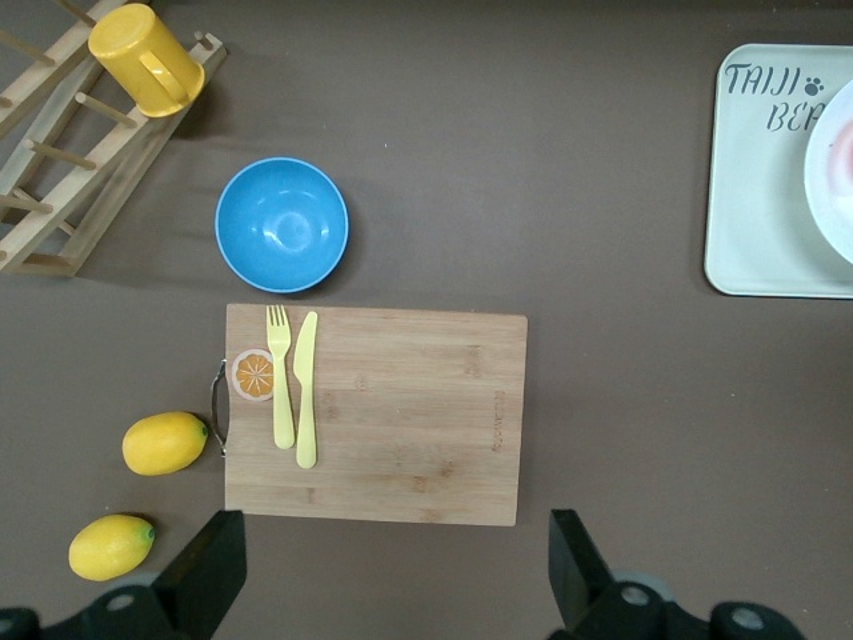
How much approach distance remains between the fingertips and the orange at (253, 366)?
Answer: Still 39.9 cm.
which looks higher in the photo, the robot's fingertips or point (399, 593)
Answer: The robot's fingertips are higher in the photo.
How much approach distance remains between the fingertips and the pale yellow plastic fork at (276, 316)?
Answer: Still 39.9 cm.
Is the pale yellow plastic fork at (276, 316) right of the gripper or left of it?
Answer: From what I can see, left.
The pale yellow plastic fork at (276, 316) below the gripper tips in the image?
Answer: No.
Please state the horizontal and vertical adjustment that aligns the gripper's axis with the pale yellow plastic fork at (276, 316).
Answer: Move 15.8 cm to the left and 3.7 cm up.
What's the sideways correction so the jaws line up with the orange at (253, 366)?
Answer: 18.4 cm to the left, approximately.
